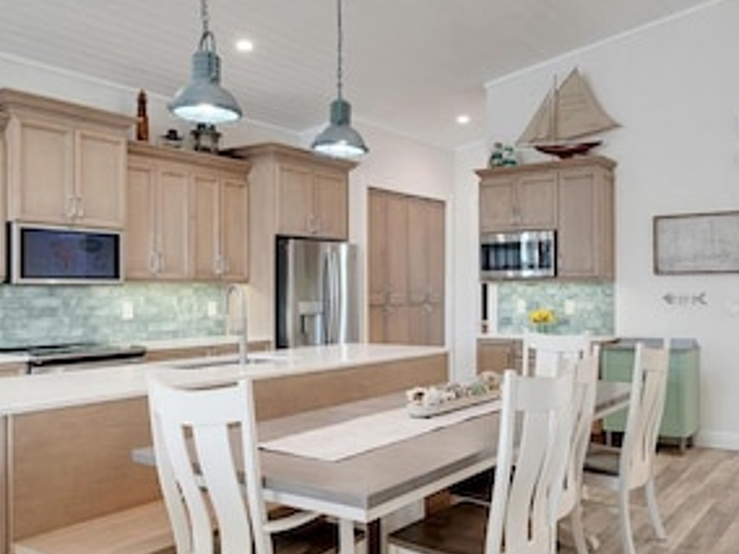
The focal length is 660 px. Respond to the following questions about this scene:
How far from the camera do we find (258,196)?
5.98 m

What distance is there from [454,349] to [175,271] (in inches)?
144

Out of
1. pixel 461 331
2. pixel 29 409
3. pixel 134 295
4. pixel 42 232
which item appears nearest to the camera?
pixel 29 409

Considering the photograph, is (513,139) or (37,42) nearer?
(37,42)

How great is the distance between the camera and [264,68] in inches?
217

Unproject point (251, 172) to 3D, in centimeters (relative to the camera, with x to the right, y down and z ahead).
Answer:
(-92, -87, 602)

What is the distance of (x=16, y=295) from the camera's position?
5016 millimetres

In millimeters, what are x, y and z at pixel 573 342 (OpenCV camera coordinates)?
(1128, 355, 3414)

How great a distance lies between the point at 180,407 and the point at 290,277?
4.03 metres

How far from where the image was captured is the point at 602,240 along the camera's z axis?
5.27 meters

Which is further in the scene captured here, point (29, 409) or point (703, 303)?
point (703, 303)

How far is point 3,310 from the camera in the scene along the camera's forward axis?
495 centimetres

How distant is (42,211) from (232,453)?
3374mm

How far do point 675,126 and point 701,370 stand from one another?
200 cm

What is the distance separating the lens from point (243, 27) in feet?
16.0

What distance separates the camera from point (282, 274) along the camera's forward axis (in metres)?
5.96

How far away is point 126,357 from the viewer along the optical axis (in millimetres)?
4940

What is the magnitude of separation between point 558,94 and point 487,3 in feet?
4.10

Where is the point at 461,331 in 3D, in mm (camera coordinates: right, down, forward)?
(1206, 683, 8018)

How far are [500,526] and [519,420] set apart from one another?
32 centimetres

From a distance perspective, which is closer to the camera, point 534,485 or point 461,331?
point 534,485

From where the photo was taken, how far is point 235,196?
5.93m

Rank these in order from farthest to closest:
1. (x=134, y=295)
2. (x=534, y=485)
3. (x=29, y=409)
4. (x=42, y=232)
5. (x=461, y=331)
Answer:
1. (x=461, y=331)
2. (x=134, y=295)
3. (x=42, y=232)
4. (x=29, y=409)
5. (x=534, y=485)
